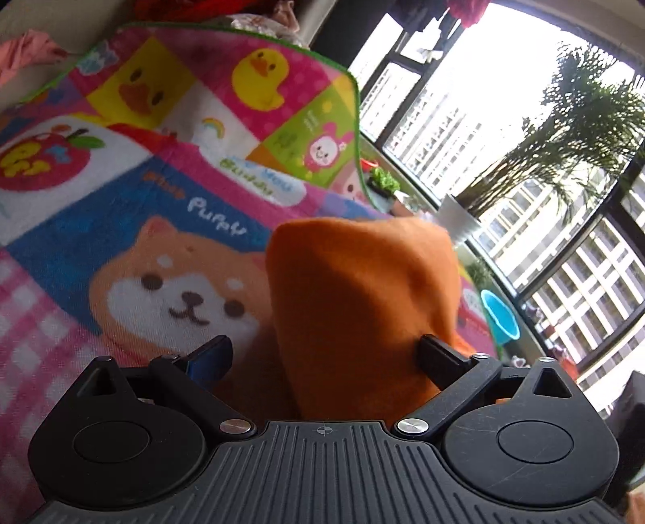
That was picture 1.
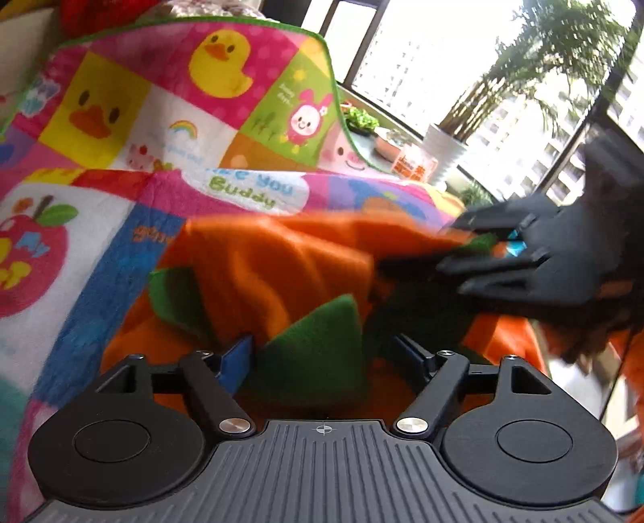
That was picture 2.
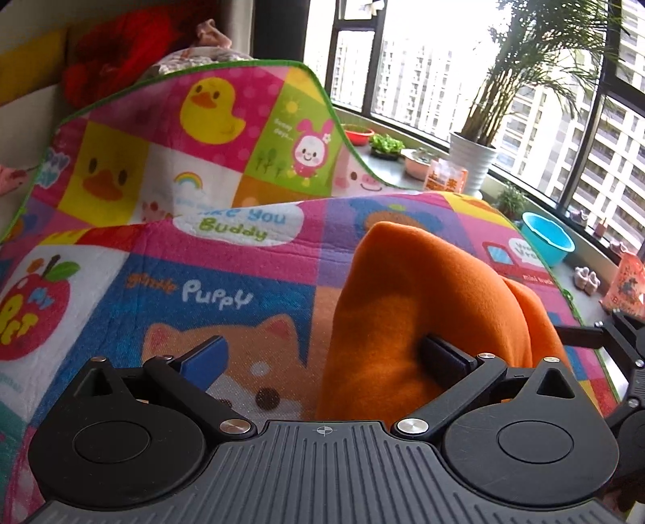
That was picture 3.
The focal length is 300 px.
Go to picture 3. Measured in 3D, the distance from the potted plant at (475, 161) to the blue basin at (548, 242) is 24.2 in.
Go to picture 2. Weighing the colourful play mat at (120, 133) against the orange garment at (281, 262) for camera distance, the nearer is the orange garment.
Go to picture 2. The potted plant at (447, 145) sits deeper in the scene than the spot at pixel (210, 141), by 42.5 in.
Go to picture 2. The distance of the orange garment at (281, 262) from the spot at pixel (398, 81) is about 106.3 in.
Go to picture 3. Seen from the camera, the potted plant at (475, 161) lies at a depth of 59.0 in.
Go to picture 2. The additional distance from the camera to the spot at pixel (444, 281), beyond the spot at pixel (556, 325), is 1.8 in.
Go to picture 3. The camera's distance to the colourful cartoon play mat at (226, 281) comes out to 10.2 in.
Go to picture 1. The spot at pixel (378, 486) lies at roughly 1.7 in from the camera.
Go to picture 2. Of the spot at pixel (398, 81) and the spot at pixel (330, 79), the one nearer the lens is the spot at pixel (330, 79).
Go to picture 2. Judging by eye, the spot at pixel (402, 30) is 77.2 in from the camera.
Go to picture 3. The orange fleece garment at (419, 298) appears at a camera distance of 5.7 in.
